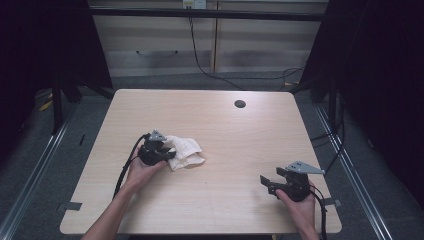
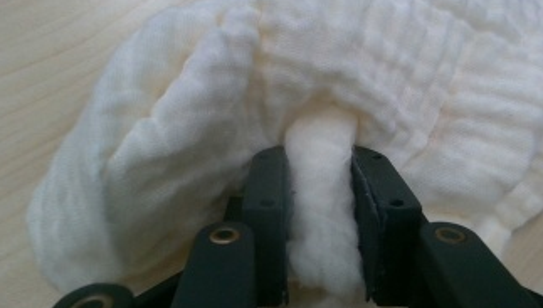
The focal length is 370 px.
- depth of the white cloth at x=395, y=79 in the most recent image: 9.7 cm
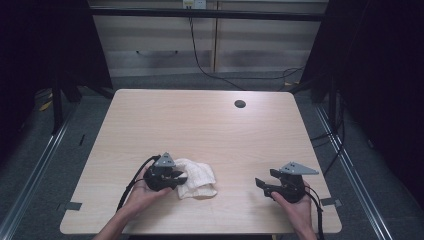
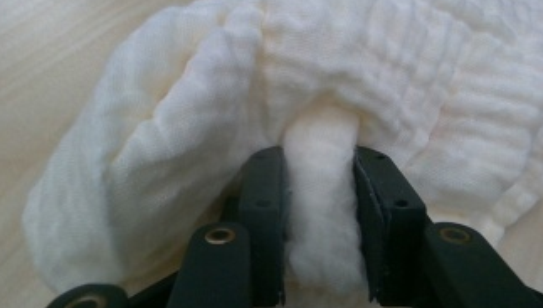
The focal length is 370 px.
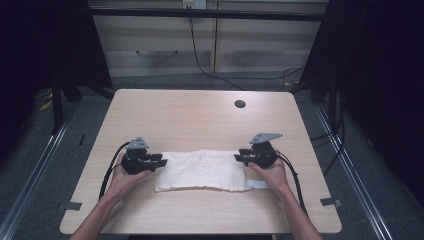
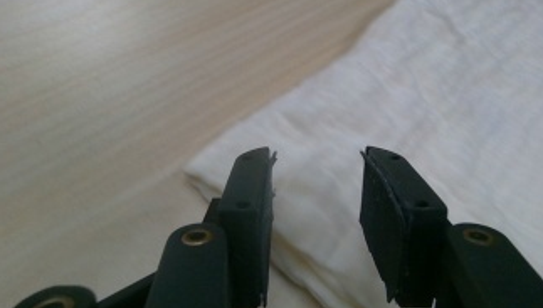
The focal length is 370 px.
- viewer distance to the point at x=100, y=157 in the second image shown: 8.0 cm
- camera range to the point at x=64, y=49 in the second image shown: 14.4 cm
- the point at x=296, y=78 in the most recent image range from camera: 16.9 cm
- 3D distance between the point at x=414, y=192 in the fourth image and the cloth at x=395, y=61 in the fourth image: 3.7 cm
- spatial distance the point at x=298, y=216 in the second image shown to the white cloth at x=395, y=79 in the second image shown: 4.5 cm
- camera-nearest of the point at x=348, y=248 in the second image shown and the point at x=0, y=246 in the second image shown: the point at x=348, y=248 in the second image shown
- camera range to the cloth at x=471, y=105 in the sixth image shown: 17.5 cm
